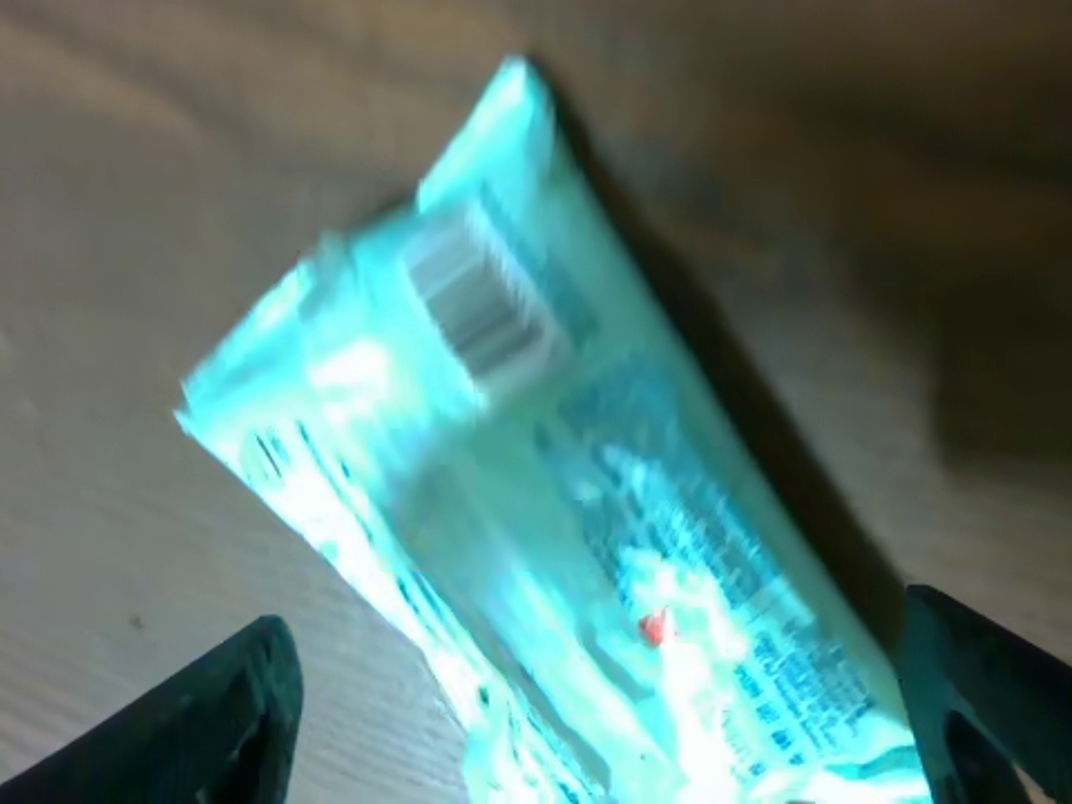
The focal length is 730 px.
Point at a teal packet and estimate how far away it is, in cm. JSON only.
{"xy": [452, 398], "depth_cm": 10.7}
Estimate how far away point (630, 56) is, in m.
0.114
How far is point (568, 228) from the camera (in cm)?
10.9
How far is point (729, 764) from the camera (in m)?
0.111
